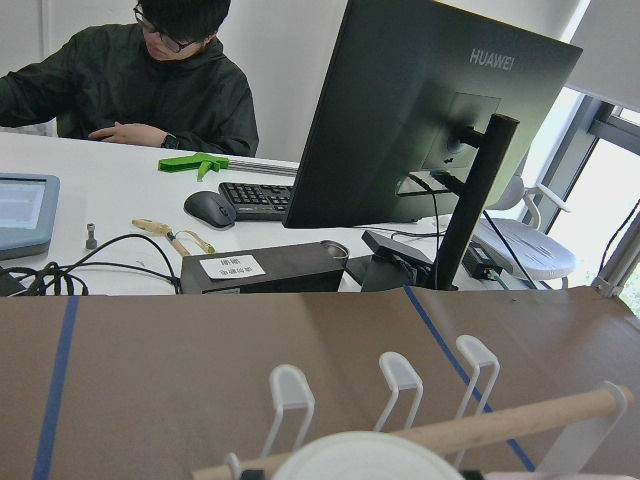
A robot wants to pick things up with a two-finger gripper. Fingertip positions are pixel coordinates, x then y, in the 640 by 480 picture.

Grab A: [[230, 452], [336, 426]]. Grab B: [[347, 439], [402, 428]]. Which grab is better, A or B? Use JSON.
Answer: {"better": "A", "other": "misses"}

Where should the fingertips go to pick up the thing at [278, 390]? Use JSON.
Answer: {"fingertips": [[241, 409], [326, 436]]}

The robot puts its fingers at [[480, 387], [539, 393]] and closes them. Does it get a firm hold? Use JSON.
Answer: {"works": false, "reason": "finger_hits_object"}

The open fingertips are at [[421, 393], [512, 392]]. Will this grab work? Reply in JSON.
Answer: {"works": true}

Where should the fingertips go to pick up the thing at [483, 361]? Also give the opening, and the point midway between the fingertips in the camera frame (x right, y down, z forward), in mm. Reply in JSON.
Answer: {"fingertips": [[426, 361], [500, 409]], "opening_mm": 55, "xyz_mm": [95, 99, 311]}

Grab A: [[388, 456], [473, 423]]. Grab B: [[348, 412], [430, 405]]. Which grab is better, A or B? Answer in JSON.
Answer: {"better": "B", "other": "slips"}

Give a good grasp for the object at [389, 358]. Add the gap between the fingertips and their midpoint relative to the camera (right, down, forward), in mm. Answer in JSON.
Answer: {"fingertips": [[348, 383], [427, 429]], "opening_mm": 52, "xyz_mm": [39, 99, 273]}

